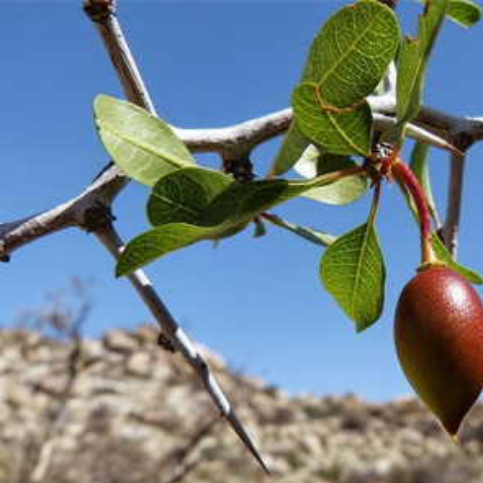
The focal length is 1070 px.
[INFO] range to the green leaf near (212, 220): 11.3 cm
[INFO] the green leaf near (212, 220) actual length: 2.3 cm
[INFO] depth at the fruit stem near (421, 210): 12.7 cm
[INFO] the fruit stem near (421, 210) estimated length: 1.3 cm
